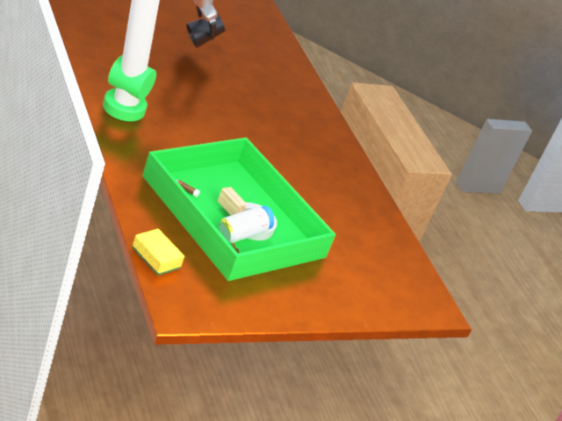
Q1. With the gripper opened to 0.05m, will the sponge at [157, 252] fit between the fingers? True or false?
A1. False

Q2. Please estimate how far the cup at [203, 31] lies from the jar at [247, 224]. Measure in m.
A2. Approximately 0.86m

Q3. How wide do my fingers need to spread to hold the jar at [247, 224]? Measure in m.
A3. Approximately 0.06m

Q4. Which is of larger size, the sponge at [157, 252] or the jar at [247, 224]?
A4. The jar

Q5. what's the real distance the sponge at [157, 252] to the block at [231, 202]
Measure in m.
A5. Approximately 0.28m

